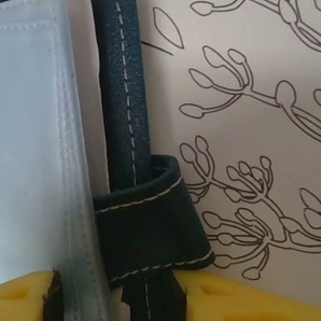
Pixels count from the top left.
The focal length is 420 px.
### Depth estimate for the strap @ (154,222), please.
87 mm

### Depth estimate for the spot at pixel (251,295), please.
80 mm

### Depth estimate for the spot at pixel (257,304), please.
76 mm

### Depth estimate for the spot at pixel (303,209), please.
93 mm

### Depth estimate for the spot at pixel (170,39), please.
95 mm

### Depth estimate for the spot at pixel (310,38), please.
91 mm

